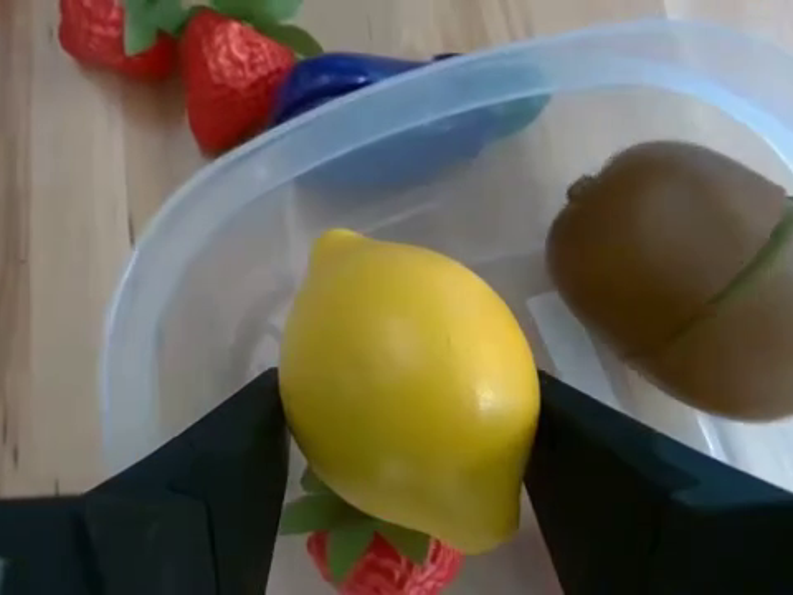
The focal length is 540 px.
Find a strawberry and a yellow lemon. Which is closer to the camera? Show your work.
Strawberry: at (238, 63), depth: about 13.6 cm
Yellow lemon: at (410, 374), depth: about 7.4 cm
Depths: 7.4 < 13.6
Answer: yellow lemon
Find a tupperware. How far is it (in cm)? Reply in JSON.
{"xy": [650, 80], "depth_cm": 17.1}
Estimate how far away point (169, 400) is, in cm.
14.0
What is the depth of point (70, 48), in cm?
15.1
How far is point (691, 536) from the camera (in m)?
0.056
